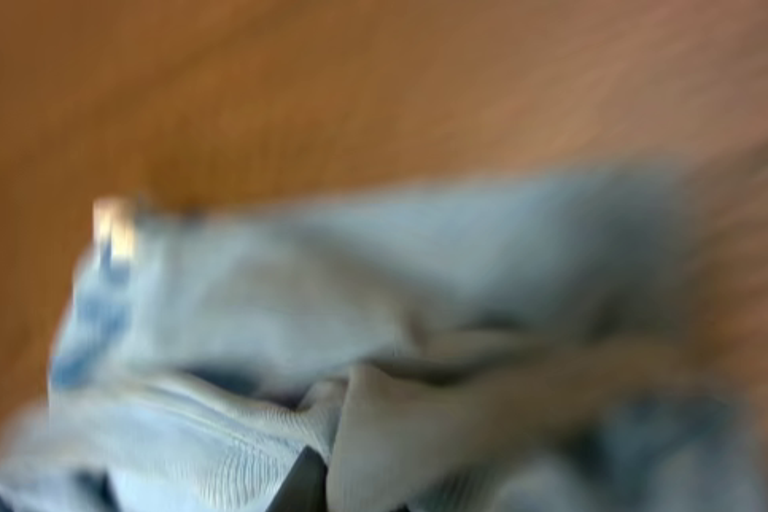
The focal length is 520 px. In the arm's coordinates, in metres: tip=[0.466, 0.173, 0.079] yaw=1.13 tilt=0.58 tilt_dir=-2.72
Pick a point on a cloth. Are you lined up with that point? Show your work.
Cloth: pixel (425, 331)
Going straight down, the gripper lands at: (427, 395)
Offset right in the picture ≈ -0.004 m
Offset up in the picture ≈ 0.016 m
Picture right, in the arm's axes = (cos(yaw), sin(yaw)) = (cos(1.13), sin(1.13)) = (0.427, 0.904)
Picture up, in the arm's axes = (-sin(yaw), cos(yaw)) = (-0.904, 0.427)
Move = offset right * picture right + offset up * picture up = -0.004 * (0.427, 0.904) + 0.016 * (-0.904, 0.427) = (-0.016, 0.003) m
Goal = tip + move = (0.466, 0.173) + (-0.016, 0.003) = (0.450, 0.176) m
Length of the move = sqrt((-0.016)^2 + 0.003^2) = 0.016 m
Lined up (within 0.02 m)? 0.016 < 0.02, so yes
